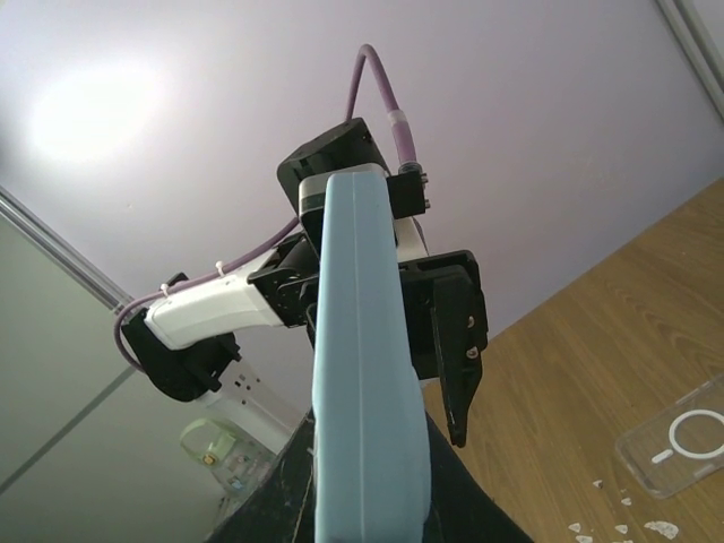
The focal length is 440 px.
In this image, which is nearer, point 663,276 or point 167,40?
point 663,276

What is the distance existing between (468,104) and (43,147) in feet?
2.362

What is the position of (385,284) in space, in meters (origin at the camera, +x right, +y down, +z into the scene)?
(0.004, 0.002, 0.090)

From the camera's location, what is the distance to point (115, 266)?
2.736ft

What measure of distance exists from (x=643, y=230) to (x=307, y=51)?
25.72 inches

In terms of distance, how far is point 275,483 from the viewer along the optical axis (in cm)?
6.2

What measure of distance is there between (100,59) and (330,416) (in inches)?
32.66

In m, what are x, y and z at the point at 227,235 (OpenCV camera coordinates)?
(-0.248, -0.068, 0.807)

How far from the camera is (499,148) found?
0.738m

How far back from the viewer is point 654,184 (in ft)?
2.470

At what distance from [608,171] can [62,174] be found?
0.942 m

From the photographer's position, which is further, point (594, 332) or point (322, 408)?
point (594, 332)

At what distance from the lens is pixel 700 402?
458 millimetres

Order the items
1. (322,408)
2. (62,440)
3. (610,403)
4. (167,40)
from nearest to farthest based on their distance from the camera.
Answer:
(322,408) < (610,403) < (167,40) < (62,440)

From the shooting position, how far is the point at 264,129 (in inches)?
28.83

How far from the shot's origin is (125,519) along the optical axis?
1107 millimetres

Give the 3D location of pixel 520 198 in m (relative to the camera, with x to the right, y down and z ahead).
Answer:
(0.273, -0.130, 0.769)

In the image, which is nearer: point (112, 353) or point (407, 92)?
point (407, 92)

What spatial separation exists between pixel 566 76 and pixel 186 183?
653 mm

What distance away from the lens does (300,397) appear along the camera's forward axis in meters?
0.941

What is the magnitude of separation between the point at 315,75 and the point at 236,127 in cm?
15.5

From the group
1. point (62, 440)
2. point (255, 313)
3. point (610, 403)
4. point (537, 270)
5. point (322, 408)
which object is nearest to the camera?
point (322, 408)

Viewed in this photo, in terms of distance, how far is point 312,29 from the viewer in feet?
2.208
